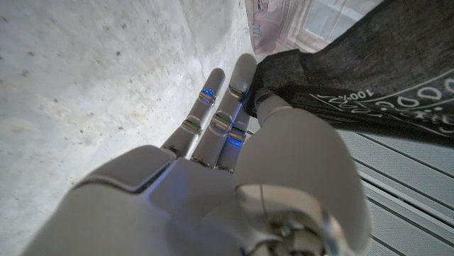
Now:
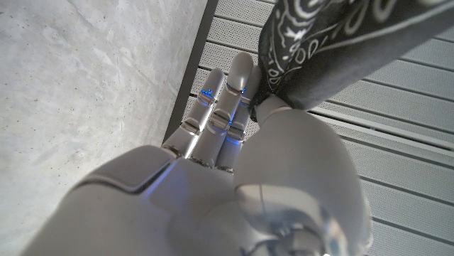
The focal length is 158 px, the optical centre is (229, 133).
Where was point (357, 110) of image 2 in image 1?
[388, 178]
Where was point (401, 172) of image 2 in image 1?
[431, 255]
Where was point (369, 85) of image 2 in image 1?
[407, 160]
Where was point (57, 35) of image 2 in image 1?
[190, 80]
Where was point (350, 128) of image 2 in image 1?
[377, 192]
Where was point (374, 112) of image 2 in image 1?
[406, 185]
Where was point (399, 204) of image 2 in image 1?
out of view
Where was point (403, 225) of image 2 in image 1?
out of view
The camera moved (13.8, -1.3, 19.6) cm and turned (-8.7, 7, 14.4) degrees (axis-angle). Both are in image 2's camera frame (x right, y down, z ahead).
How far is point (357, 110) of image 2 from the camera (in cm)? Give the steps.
Same point in image 1: (388, 178)
Lens distortion: small
With the camera's turn undone = (388, 178) rotated by (8.7, -7, -14.4) degrees = (354, 116)
Shift in y = 116 - 110 = 6 px, too small to triangulate
Estimated depth ≈ 103.2 cm
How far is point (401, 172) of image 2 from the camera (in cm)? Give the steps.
Same point in image 1: (431, 255)
Lens distortion: small, but non-square pixels can throw off triangulation
Estimated depth ≈ 95.6 cm
